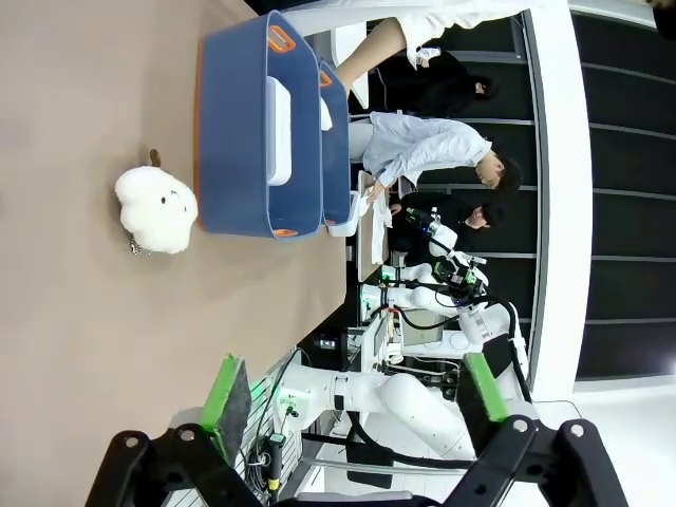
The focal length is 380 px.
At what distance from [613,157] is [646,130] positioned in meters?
0.662

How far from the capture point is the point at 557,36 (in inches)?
148.02

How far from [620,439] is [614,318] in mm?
1577

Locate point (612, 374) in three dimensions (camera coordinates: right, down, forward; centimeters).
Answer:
(346.6, 131.4, 399.6)

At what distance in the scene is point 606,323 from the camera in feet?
13.050

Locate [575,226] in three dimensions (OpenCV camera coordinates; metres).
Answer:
(2.743, -0.559, 3.971)

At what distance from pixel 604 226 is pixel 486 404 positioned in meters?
4.904

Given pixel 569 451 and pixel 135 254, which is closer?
pixel 569 451

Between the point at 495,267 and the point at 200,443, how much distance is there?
16.209 feet

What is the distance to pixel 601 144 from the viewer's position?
3.742m

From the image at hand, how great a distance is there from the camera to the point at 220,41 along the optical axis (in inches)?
14.95

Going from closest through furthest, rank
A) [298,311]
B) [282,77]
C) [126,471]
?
[126,471] → [282,77] → [298,311]

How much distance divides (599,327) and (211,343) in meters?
4.927

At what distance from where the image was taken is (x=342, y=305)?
2201mm

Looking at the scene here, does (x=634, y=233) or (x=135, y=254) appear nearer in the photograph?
(x=135, y=254)

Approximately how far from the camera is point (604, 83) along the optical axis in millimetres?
3573

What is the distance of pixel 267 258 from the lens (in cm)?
61.5

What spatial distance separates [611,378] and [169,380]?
5.295 m

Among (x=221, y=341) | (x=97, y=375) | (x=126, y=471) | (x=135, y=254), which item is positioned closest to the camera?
(x=126, y=471)

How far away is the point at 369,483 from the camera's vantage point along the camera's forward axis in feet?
7.274

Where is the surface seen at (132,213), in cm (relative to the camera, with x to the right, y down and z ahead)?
(-17.8, -5.0, 28.2)

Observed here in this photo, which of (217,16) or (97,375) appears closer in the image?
(97,375)

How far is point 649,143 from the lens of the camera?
3.476m
